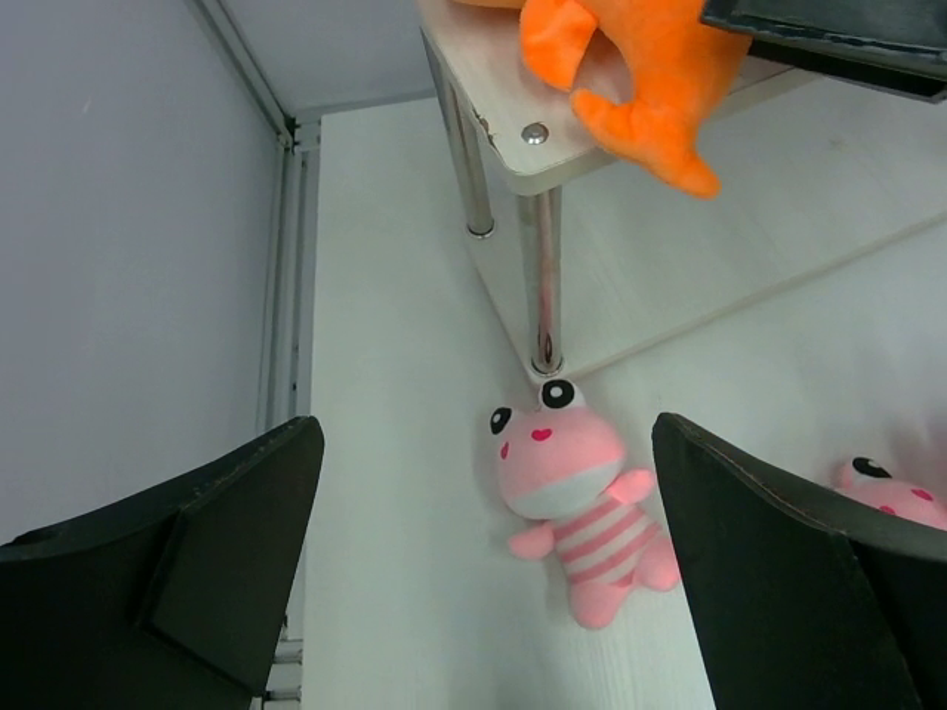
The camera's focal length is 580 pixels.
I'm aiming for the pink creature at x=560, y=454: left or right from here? right
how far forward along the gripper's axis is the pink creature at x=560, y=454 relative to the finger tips roughly 15.4 cm
